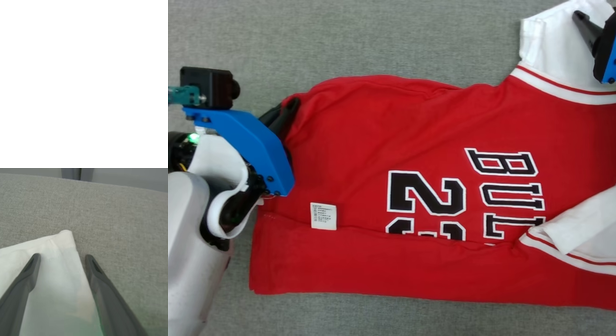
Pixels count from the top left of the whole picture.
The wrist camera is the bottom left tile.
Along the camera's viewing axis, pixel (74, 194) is 14 centimeters out.
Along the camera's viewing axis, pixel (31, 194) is 14 centimeters out.
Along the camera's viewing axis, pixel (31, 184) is 14 centimeters out.
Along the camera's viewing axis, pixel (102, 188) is 16 centimeters out.
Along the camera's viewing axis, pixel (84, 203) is 14 centimeters out.
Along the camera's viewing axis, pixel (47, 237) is 12 centimeters out.
